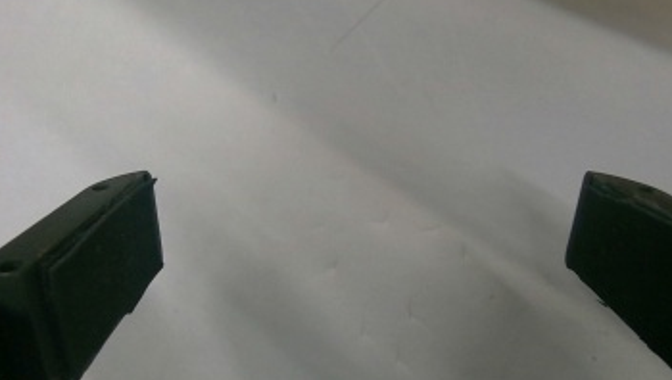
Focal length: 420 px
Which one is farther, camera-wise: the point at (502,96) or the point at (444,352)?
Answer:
the point at (502,96)
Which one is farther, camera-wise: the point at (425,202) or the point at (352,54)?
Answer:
the point at (352,54)
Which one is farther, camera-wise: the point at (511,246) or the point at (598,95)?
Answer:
the point at (598,95)
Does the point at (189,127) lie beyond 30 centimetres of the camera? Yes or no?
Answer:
no
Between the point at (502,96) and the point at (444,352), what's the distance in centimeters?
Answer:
approx. 8.4 centimetres
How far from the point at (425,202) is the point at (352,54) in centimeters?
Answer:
approx. 6.3 centimetres
